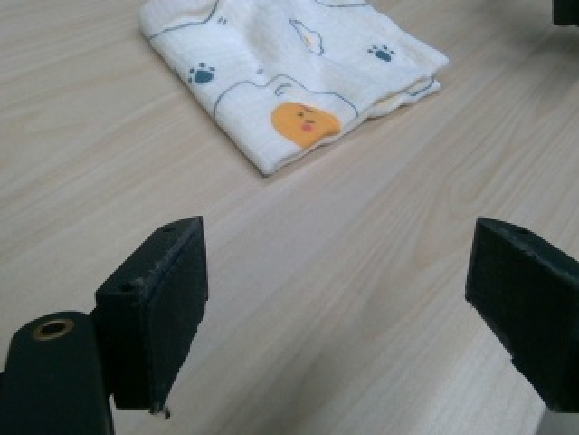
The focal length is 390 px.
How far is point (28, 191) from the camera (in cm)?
17.1
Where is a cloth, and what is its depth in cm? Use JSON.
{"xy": [294, 67], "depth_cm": 22.8}
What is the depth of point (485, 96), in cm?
26.2
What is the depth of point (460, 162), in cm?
22.1
